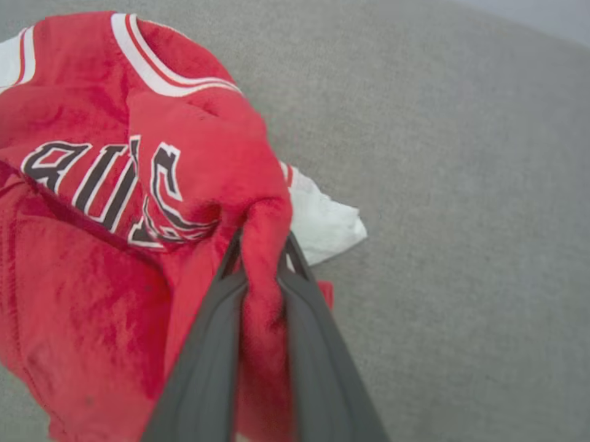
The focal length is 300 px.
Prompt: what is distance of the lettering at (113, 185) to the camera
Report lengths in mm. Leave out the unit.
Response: 150

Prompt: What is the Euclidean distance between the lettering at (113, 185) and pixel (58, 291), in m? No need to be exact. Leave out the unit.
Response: 0.06

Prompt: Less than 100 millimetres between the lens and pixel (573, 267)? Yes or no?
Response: No.

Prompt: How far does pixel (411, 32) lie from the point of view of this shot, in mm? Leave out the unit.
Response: 271

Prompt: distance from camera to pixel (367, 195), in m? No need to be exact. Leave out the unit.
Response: 0.20

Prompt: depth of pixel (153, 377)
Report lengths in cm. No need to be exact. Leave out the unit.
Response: 13

